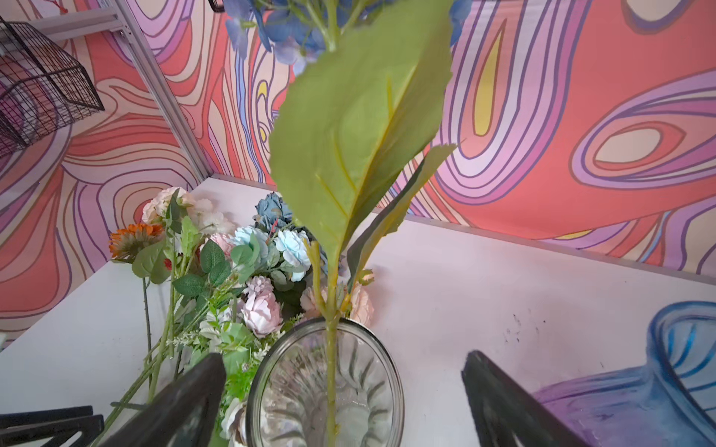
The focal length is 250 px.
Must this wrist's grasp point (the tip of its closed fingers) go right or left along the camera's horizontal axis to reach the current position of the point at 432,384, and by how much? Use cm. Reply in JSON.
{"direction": "right", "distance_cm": 12.2}

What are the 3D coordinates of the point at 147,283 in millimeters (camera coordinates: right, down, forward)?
(-375, 109, 482)

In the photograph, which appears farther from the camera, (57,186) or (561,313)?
(57,186)

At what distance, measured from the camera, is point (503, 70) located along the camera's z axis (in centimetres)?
36.6

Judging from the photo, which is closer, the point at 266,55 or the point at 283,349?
the point at 283,349

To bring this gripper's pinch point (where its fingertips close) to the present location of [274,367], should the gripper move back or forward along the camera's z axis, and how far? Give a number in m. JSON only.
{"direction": "forward", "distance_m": 0.074}

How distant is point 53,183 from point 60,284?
0.21m

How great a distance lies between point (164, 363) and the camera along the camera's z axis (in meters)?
0.39

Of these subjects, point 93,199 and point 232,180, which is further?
point 232,180

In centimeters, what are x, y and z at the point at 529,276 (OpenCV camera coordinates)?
(32.2, 8.8, 43.1)

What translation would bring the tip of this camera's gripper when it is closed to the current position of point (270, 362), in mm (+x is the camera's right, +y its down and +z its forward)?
(-48, 37, 73)

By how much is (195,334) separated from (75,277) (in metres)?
0.48

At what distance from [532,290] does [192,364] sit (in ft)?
1.74

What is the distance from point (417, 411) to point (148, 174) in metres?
0.79

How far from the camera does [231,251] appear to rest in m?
0.37

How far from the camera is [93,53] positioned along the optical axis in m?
0.53

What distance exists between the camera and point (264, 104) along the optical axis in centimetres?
57.7

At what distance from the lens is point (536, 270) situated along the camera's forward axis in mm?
438

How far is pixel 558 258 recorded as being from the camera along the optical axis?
0.45 meters

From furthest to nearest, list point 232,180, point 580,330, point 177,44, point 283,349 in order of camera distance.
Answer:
point 232,180, point 177,44, point 580,330, point 283,349

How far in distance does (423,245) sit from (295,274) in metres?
0.26

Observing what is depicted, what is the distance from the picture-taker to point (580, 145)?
1.254ft

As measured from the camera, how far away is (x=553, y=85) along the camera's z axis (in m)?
0.35

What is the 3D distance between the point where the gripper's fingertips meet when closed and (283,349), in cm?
9.3

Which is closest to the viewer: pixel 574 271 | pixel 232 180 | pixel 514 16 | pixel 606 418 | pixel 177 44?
pixel 606 418

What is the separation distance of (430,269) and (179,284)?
40.9 centimetres

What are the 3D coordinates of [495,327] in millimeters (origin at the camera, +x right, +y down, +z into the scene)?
(231, 149, 380)
